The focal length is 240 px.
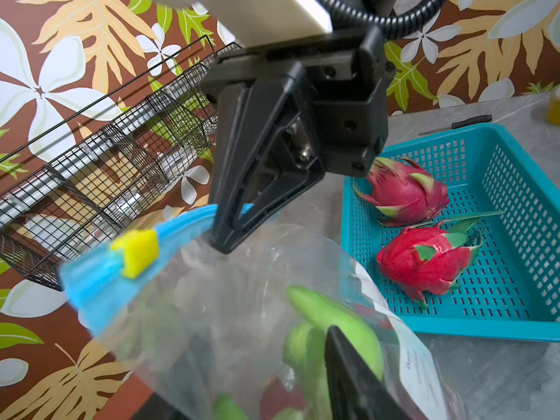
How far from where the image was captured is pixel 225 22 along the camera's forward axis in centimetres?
11.5

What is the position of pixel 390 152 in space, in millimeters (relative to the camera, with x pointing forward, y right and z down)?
(503, 229, -112)

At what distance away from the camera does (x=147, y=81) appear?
0.504 m

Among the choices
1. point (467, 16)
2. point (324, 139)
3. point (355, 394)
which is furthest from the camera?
point (467, 16)

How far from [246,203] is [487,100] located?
889 millimetres

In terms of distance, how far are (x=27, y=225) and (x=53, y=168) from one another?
0.110 meters

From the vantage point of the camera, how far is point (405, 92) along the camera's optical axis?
31.32 inches

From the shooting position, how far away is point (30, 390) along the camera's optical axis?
1.352 ft

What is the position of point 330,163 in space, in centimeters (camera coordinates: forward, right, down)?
(14.4, 3.0, -2.6)

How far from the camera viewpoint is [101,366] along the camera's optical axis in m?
0.497

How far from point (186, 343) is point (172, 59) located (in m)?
0.635

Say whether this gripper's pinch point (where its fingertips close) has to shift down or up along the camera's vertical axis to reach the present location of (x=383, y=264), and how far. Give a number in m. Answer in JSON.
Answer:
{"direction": "down", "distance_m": 0.028}

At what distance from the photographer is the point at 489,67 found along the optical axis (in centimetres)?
66.0

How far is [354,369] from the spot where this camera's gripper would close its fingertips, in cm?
3.6

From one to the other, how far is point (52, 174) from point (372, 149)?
508mm

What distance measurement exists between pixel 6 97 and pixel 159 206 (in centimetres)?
30.0

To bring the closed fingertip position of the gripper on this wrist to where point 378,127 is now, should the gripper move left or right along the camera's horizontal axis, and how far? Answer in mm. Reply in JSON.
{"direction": "right", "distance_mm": 55}

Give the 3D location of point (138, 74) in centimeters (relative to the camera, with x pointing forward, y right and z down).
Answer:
(48.9, -30.7, -27.6)

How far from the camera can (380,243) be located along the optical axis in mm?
478

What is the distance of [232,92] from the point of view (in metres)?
0.119

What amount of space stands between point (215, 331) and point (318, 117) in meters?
0.108

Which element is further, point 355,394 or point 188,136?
point 188,136

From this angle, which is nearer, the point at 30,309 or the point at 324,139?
the point at 324,139

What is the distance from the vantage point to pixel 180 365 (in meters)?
0.071

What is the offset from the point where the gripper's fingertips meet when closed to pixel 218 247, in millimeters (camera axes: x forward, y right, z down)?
(18, -25, -33)

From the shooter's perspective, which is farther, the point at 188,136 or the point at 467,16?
the point at 467,16

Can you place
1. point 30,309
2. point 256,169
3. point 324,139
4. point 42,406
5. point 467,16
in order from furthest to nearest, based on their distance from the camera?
point 467,16 → point 42,406 → point 30,309 → point 324,139 → point 256,169
